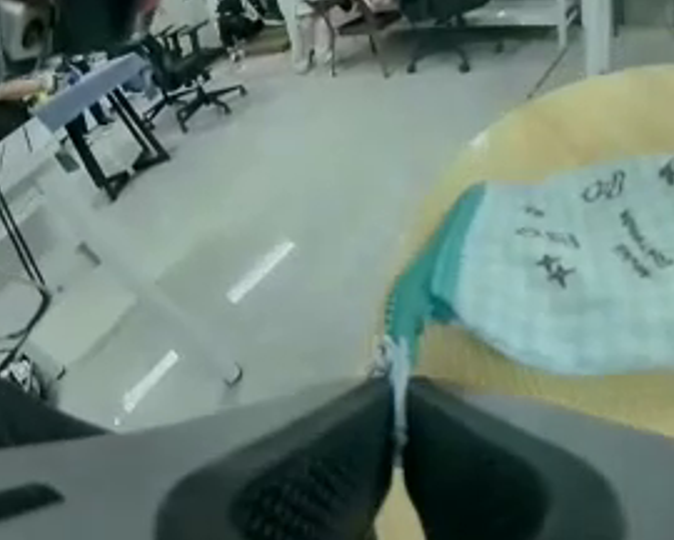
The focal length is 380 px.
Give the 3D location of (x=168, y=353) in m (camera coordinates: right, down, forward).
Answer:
(-0.617, 0.317, 1.378)

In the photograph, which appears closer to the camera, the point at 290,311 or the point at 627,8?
the point at 290,311

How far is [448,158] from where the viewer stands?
5.130 feet

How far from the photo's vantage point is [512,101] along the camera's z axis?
1.688 m

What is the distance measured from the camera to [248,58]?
13.294 feet

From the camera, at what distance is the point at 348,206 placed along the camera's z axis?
5.208 feet

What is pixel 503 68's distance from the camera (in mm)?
1954

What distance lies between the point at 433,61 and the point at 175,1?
165.51 inches

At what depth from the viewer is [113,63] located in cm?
208.2

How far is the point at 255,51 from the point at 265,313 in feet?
12.636

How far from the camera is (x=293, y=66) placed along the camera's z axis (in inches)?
128.02

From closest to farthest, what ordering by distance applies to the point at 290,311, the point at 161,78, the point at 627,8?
the point at 290,311, the point at 627,8, the point at 161,78

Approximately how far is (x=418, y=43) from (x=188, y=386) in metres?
2.641

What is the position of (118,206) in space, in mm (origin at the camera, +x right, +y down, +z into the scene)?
(-1495, -381, 2419)

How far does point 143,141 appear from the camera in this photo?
2779 mm

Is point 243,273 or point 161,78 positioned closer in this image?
point 243,273

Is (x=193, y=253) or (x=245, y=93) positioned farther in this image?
(x=245, y=93)

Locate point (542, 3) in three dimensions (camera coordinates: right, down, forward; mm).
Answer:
(1426, -1844, 1962)

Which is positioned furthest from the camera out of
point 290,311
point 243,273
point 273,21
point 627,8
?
point 273,21

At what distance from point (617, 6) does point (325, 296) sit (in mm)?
2925

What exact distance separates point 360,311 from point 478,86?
5.139ft

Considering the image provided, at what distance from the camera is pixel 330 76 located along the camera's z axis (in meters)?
2.745

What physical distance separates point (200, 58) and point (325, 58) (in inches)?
44.69
